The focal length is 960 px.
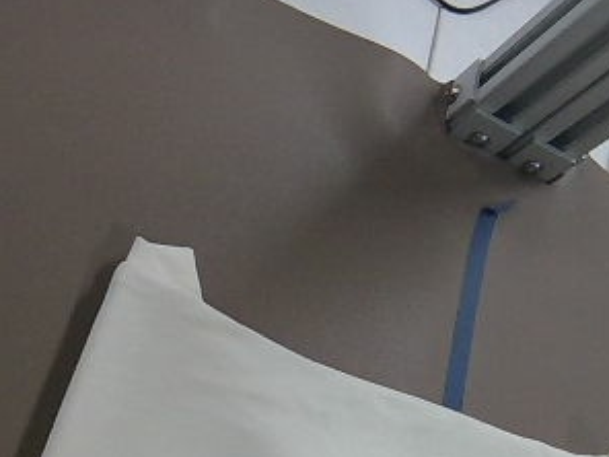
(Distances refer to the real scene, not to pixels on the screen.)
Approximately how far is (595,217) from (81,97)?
0.901 ft

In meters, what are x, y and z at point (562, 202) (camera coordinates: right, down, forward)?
(0.131, -0.012, 0.512)

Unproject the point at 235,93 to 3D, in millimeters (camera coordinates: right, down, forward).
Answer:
(-32, -61, 442)

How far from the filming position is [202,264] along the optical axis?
0.397 metres

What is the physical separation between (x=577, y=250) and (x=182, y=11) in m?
0.230

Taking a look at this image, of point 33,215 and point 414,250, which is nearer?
point 33,215

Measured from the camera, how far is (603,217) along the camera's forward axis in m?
0.523

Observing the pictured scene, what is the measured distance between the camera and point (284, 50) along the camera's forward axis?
18.39 inches

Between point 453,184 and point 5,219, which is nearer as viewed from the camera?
point 5,219

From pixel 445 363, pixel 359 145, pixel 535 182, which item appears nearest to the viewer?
pixel 445 363

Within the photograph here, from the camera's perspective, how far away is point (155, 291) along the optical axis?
0.380 metres

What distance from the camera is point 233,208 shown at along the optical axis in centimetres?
41.5

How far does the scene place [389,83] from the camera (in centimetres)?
48.9

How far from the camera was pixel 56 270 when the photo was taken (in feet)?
1.195

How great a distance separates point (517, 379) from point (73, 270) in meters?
0.212

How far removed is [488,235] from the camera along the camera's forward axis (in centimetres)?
47.9

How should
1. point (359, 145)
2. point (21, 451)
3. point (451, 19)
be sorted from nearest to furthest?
point (21, 451) → point (359, 145) → point (451, 19)

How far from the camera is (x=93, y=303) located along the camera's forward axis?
1.201 feet

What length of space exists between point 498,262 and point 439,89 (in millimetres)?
94

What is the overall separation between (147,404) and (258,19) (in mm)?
202

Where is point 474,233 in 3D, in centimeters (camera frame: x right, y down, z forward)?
(8.1, 0.3, 47.5)

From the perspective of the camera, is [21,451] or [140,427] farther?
[140,427]

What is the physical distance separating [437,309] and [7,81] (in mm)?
214
